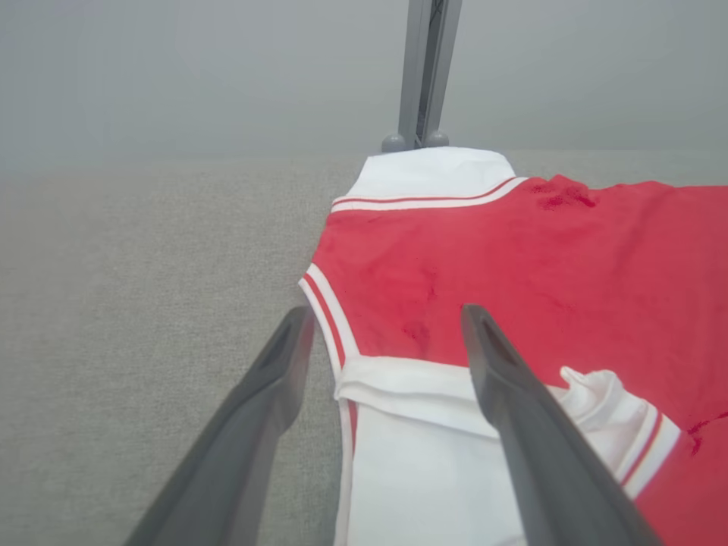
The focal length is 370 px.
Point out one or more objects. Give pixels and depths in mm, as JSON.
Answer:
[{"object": "metal post", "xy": [424, 75], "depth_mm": 573}]

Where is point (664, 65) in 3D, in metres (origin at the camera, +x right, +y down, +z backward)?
(0.496, -0.346, -0.567)

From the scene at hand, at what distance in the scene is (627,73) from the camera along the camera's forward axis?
1.886 feet

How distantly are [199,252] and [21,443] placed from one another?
130 mm

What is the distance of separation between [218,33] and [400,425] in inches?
22.09

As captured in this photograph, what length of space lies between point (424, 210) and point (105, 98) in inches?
21.54

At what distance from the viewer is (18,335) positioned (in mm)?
208

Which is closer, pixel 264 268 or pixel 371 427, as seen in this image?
pixel 371 427

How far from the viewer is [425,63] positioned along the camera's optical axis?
1.842 ft

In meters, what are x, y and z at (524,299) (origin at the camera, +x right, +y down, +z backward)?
(0.095, 0.016, -0.212)

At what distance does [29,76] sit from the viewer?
527 mm

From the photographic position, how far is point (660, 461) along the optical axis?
0.459ft

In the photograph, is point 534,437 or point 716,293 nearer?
point 534,437

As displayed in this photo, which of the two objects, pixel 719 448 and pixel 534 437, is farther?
pixel 719 448

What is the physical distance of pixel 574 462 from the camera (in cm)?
5.6

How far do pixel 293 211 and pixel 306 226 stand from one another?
0.022m

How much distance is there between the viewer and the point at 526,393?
0.071 metres

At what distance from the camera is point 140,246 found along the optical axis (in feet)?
0.835
